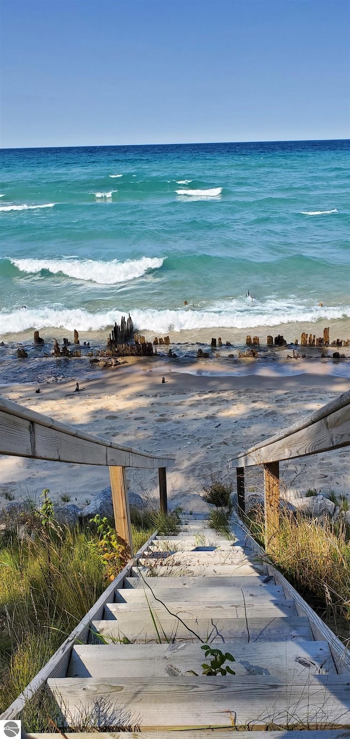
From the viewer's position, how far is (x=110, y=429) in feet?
26.5

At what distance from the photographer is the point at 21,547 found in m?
3.32

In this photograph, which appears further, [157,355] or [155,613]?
[157,355]

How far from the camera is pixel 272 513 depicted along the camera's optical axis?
3445 millimetres

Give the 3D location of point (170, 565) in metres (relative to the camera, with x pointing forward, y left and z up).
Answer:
(3.18, 0.03, -1.24)

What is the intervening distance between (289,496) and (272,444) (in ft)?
7.01

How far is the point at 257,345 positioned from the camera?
12367 millimetres

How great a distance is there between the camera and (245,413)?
27.5ft

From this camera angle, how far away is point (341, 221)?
28.1m

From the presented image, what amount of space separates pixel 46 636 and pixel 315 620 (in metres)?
1.15

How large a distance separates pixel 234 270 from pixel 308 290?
11.5ft

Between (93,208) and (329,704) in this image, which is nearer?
(329,704)

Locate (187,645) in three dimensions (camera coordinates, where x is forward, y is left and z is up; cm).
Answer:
(194, -5, -107)

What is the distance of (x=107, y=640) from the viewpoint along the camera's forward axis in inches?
83.7

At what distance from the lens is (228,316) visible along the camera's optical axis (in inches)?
591

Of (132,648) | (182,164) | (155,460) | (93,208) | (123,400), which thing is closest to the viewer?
(132,648)

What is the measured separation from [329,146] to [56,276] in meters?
73.2

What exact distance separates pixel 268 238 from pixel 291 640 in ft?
79.1

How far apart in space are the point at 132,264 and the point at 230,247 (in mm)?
5020

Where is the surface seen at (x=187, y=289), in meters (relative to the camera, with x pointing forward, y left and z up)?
(18.03, -0.44, 2.87)

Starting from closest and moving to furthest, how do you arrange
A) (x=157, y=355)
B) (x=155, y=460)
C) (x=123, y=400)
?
(x=155, y=460) < (x=123, y=400) < (x=157, y=355)

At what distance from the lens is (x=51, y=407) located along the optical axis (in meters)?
9.07

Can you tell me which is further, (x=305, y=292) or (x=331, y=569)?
(x=305, y=292)
